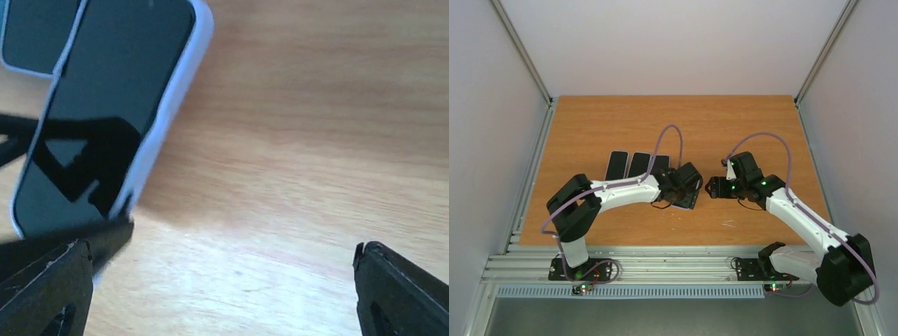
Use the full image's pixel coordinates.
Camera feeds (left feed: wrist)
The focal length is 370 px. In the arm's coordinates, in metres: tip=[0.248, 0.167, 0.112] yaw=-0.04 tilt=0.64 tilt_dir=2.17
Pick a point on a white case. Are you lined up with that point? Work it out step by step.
White case: at (192, 31)
Going straight down, the gripper lands at: (305, 205)
Error right in the picture ≈ -0.032 m
Error up in the picture ≈ 0.078 m
Picture right, in the arm's axes = (cos(yaw), sin(yaw)) = (cos(-0.04), sin(-0.04)) = (0.999, -0.040)
Picture up, in the arm's axes = (-sin(yaw), cos(yaw)) = (0.040, 0.999)
Move = error right × picture right + error up × picture up = -0.032 × (0.999, -0.040) + 0.078 × (0.040, 0.999) = (-0.029, 0.079) m
Goal = tip + move = (0.248, 0.167) + (-0.029, 0.079) = (0.219, 0.246) m
Length of the move = √((-0.029)² + 0.079²) = 0.084 m
Lined up (within 0.02 m)? 0.084 ≥ 0.02, so no
